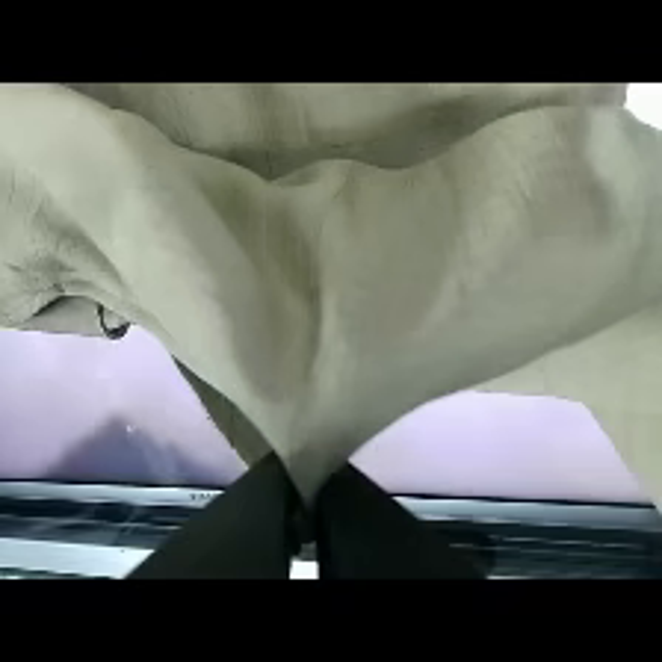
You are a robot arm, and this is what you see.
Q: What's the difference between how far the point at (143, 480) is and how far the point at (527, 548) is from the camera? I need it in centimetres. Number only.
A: 7.0
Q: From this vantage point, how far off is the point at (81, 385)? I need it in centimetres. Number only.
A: 40.8
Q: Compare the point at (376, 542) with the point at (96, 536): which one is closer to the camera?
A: point at (376, 542)
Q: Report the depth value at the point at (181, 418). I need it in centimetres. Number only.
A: 39.3
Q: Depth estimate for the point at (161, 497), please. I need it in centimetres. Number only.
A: 41.8
